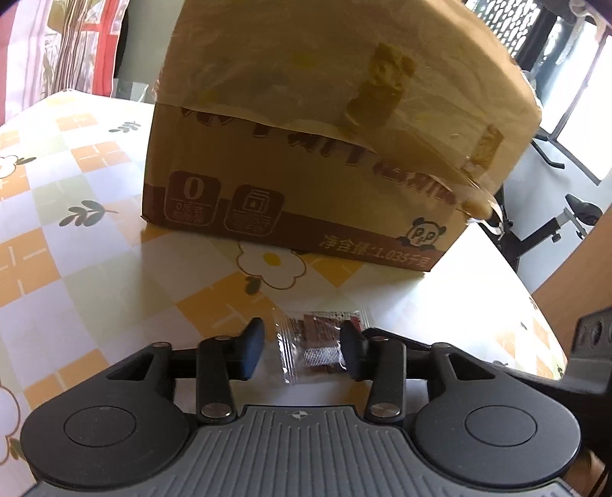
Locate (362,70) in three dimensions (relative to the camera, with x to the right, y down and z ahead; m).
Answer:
(0.035, -0.106, 0.134)

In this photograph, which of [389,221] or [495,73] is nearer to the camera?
[495,73]

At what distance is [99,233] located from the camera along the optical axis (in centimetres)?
16.7

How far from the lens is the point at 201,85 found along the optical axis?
0.126m

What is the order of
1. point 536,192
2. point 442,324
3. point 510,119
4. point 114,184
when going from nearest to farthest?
1. point 510,119
2. point 114,184
3. point 442,324
4. point 536,192

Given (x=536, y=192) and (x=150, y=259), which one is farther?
(x=536, y=192)

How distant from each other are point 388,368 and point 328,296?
5.48 inches

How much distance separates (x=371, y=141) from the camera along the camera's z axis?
0.166 m

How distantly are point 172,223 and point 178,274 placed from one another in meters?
0.041

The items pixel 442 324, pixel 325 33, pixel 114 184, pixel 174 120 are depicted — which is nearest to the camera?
pixel 325 33

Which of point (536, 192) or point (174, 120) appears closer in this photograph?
point (174, 120)

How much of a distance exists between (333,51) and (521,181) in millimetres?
1846

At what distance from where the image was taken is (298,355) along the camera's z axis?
6.74 inches

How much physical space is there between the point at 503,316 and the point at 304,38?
15.53 inches

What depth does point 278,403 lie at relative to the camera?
14.4 centimetres

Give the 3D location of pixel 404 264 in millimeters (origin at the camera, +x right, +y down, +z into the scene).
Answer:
(105, 7, 276)

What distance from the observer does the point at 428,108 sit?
0.510 feet

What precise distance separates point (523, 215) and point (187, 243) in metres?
1.826

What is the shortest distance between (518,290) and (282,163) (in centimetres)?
49.6

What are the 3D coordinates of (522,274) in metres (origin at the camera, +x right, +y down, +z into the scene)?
(1.238, 0.093, 1.237)

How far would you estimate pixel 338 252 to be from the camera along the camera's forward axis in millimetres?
245

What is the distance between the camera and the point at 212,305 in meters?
0.172

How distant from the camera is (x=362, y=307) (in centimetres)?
22.5
